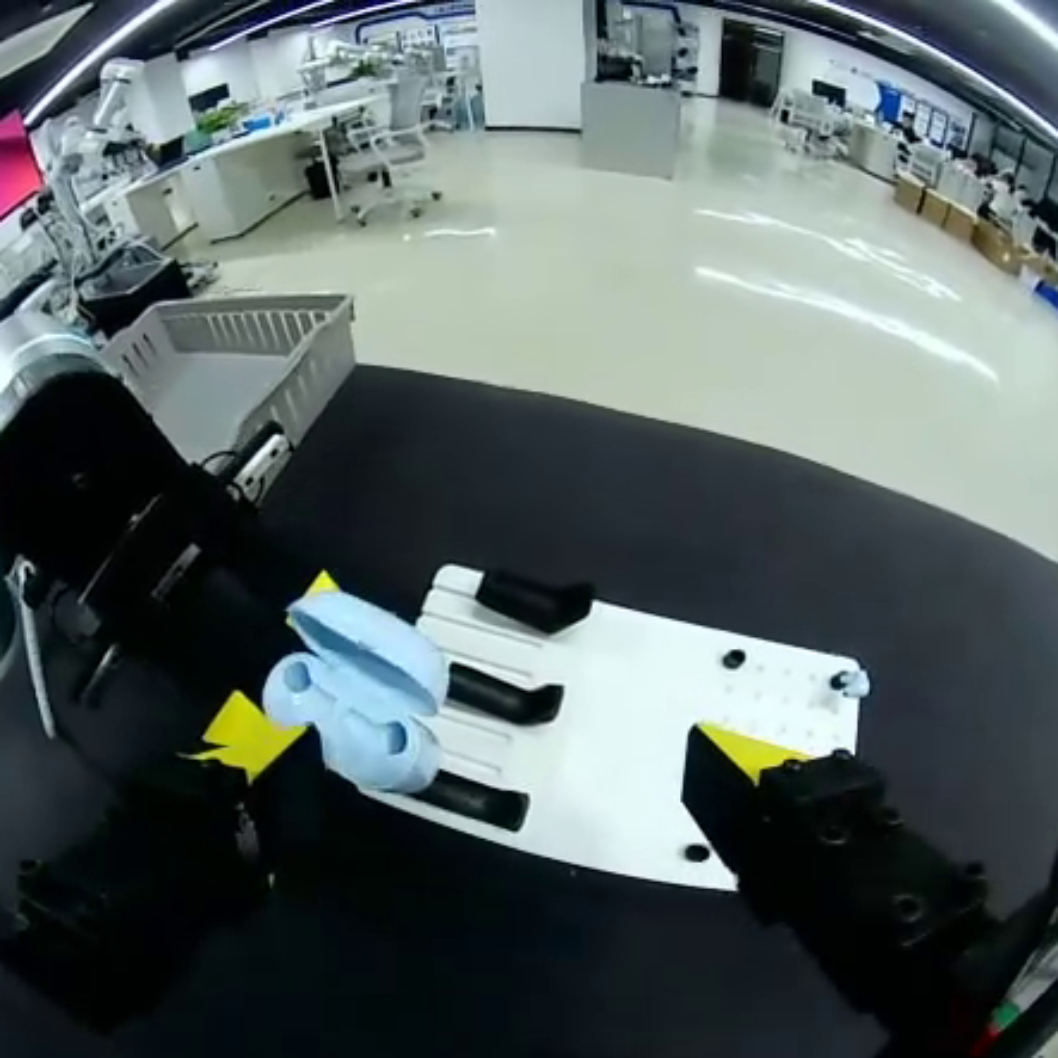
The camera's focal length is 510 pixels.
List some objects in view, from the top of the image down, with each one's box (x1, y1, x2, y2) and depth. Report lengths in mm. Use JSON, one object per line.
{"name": "office chair", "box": [342, 74, 442, 227], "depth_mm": 2159}
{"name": "white desk", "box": [170, 96, 377, 241], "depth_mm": 2406}
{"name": "gray plastic basket", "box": [103, 294, 356, 461], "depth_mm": 483}
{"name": "white plastic board", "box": [368, 566, 860, 891], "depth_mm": 263}
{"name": "black plastic handle", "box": [475, 571, 595, 635], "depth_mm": 290}
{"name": "black plastic handle", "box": [447, 664, 564, 726], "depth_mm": 270}
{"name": "black plastic handle", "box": [413, 771, 530, 831], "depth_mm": 229}

